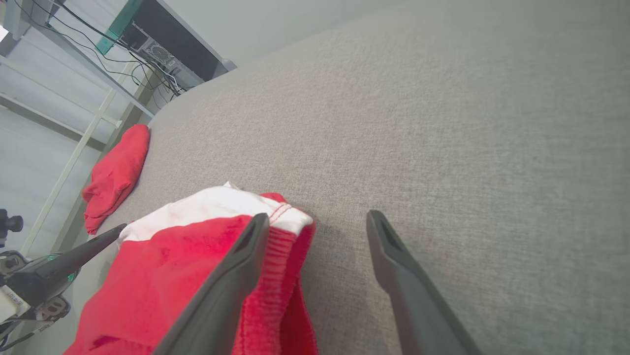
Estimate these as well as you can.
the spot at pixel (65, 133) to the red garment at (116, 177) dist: 72.9 in
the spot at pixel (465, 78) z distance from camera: 6.2 in
